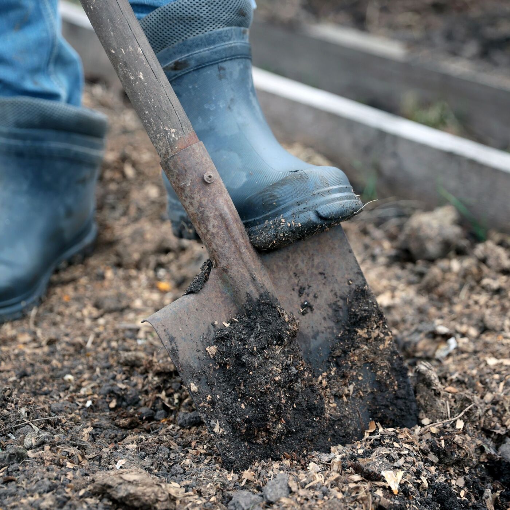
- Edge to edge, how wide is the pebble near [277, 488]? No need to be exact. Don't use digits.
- two centimetres
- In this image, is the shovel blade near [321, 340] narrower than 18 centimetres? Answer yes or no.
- no
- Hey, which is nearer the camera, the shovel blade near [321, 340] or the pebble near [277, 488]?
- the pebble
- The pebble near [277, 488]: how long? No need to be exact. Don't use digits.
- three centimetres
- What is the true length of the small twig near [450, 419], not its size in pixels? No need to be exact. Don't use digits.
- five centimetres
